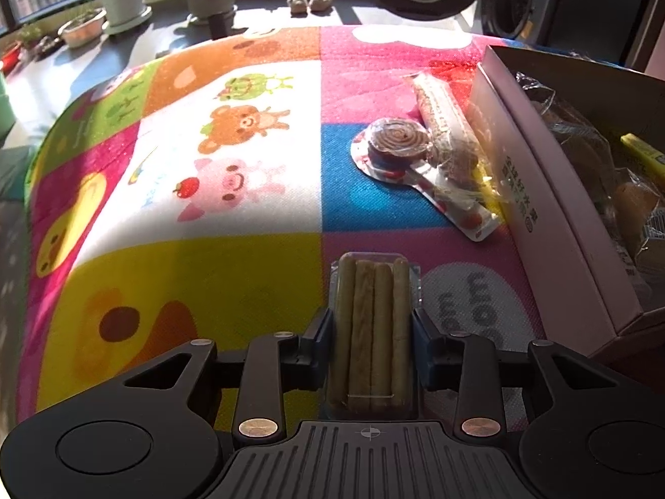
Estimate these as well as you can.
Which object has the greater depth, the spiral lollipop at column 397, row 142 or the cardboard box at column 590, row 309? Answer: The spiral lollipop is farther.
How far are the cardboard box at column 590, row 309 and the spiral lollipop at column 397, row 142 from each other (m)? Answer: Around 0.16 m.
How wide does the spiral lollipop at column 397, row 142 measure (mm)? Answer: It measures about 42 mm.
